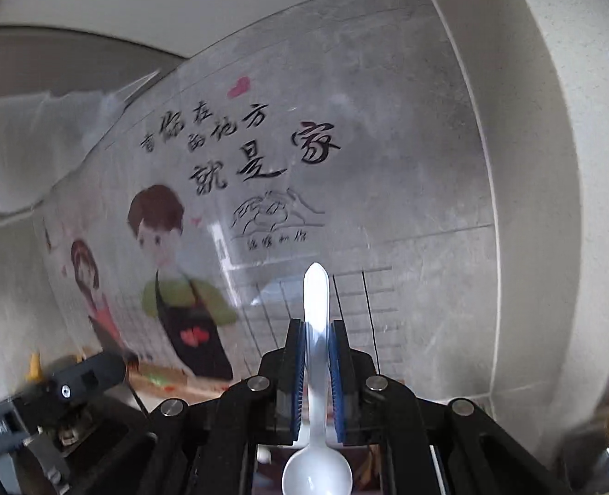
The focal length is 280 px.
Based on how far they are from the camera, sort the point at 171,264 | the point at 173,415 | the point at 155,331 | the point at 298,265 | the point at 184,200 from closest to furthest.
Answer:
the point at 173,415
the point at 298,265
the point at 184,200
the point at 171,264
the point at 155,331

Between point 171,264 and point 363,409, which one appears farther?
point 171,264

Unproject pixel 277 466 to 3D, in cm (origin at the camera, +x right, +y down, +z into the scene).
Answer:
(-4.2, 30.7, 30.9)

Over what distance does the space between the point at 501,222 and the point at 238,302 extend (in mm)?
404

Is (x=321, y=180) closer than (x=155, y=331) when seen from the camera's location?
Yes

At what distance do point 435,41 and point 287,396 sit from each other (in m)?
0.382

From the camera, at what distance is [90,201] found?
0.537m

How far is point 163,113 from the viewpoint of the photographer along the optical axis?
0.401 metres

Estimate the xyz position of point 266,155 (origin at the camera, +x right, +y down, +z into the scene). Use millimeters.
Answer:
(-52, -123, 365)

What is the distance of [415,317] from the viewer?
0.362 metres

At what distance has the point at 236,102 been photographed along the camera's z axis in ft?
1.167

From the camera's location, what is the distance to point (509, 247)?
0.262 metres

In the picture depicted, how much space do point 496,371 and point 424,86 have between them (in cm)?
41.4

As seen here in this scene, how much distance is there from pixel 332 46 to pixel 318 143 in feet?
0.443

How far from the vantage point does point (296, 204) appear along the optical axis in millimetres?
371

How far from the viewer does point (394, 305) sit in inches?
14.44

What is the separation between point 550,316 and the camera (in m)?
0.161

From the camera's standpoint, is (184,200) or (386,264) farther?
(184,200)

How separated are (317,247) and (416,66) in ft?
0.883

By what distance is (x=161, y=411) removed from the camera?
0.200ft

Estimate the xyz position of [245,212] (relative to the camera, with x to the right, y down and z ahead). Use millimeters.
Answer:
(-85, -50, 399)

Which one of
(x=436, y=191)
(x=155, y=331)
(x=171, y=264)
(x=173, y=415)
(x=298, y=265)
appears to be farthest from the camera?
(x=155, y=331)

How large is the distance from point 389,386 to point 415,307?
31.1 centimetres
